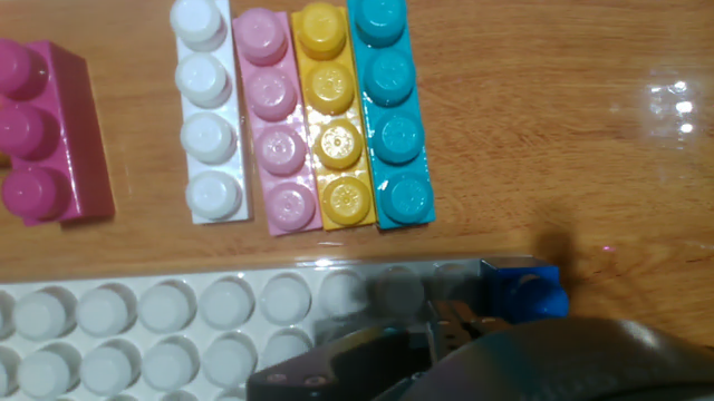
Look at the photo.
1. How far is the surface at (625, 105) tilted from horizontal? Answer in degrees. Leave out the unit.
0
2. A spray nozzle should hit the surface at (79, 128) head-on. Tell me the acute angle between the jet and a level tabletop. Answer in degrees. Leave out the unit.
2
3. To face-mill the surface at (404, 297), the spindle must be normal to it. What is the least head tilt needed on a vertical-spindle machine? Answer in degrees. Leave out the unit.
5
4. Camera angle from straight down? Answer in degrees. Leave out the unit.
2
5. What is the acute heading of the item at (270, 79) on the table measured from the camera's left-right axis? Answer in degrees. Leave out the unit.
80
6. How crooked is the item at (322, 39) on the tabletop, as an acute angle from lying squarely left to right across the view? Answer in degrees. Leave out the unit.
82
